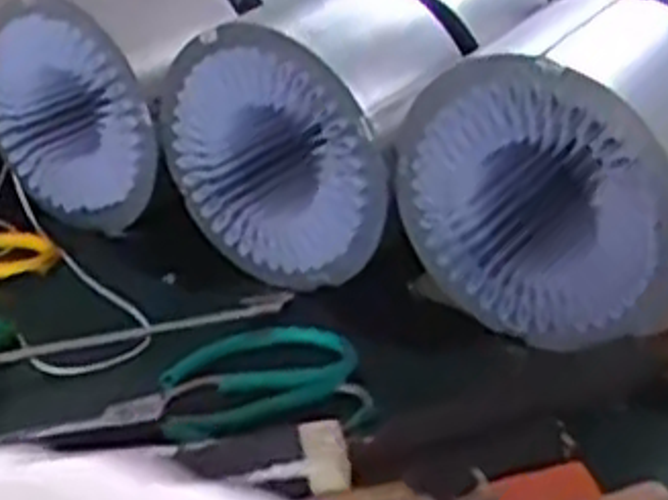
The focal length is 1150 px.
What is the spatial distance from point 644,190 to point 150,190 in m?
0.324

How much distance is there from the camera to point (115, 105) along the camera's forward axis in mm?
702

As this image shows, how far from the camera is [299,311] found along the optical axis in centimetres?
67.3

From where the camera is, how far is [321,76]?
60.6 centimetres

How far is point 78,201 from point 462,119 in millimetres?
310

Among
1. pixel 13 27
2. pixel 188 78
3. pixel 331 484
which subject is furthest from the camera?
pixel 13 27

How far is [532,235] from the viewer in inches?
22.47

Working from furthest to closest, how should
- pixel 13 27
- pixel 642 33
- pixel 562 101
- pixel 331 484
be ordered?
1. pixel 13 27
2. pixel 642 33
3. pixel 562 101
4. pixel 331 484

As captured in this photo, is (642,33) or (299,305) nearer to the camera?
(642,33)

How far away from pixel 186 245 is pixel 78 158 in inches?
3.60

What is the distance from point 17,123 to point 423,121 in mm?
325

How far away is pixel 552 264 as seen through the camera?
0.573m

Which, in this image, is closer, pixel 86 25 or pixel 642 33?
pixel 642 33

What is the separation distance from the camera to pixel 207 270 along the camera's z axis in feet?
2.425

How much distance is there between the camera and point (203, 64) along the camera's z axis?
0.645 meters

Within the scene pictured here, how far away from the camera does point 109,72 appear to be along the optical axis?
0.694 m

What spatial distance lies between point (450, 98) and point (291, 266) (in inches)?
6.48

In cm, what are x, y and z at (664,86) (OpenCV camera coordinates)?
(17.7, -8.7, 60.9)

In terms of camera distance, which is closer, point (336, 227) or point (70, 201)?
point (336, 227)

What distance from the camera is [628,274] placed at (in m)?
0.552

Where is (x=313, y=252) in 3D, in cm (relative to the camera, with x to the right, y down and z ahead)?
(-1.2, 0.1, 66.2)

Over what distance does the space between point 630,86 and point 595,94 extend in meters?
0.118

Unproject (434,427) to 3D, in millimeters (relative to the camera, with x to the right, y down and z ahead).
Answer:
(49, 86, 563)
